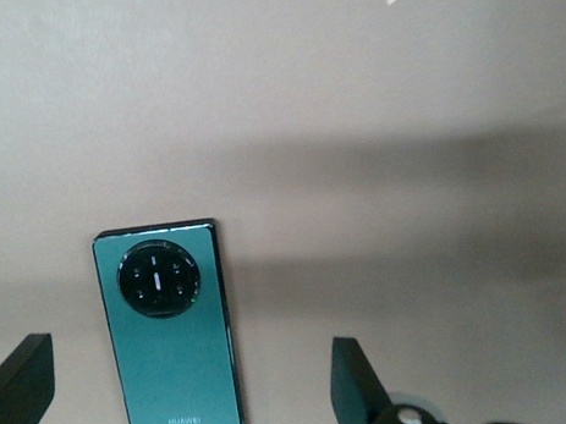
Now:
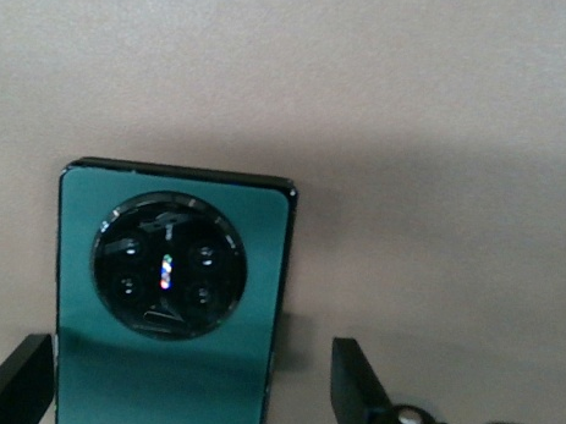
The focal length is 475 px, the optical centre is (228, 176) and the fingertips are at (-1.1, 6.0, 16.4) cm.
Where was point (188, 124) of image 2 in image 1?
[151, 198]
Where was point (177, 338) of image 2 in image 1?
[172, 315]
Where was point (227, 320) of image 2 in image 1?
[196, 300]
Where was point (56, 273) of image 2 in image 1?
[101, 296]
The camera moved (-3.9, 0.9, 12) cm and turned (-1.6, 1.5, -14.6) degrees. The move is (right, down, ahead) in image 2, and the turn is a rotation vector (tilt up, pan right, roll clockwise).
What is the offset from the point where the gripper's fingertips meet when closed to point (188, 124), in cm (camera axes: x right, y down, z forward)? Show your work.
Same point in image 1: (151, 198)
Lens distortion: small
With the camera's turn undone = (151, 198) rotated by (1.6, -1.5, 14.6) degrees = (137, 163)
Shift in x = 137 − 188 = -51 px
Pixels from centre = 137 − 228 = -91 px
Depth = (focal length × move right − pixels from centre × move ahead) / shift = (475 × (-3.9) − (-91) × 12) / (-51) = (-1852.5 − (-1092)) / (-51) = -760.5 / (-51) = 14.9 cm
Right of the camera = (x − centre x) × depth / focal length = (188 − 228) × 14.9 / 475 = -1.3 cm
Down from the camera = (y − centre y) × depth / focal length = (124 − 176) × 14.9 / 475 = -1.6 cm
Offset = (right, down, depth) − fingertips = (-1.3, -1.6, 14.9) − (-1.1, 6.0, 16.4) = (-0.2, -7.6, -1.5) cm
Would the fingertips close on that exact spot? no
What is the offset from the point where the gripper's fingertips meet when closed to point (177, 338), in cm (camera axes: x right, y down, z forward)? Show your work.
Same point in image 1: (172, 315)
Lens distortion: small
With the camera's turn undone = (172, 315) rotated by (1.6, -1.5, 14.6) degrees = (128, 281)
Shift in y = 281 − 338 = -57 px
Pixels from centre = 281 − 176 = 105 px
Depth = (focal length × move down − pixels from centre × move ahead) / shift = (475 × 0.9 − 105 × 12) / (-57) = (427.5 − 1260) / (-57) = -832.5 / (-57) = 14.6 cm
Right of the camera = (x − centre x) × depth / focal length = (177 − 228) × 14.6 / 475 = -1.6 cm
Down from the camera = (y − centre y) × depth / focal length = (338 − 176) × 14.6 / 475 = 5.0 cm
Offset = (right, down, depth) − fingertips = (-1.6, 5.0, 14.6) − (-1.1, 6.0, 16.4) = (-0.5, -1.0, -1.8) cm
Would the fingertips close on that exact spot? maybe
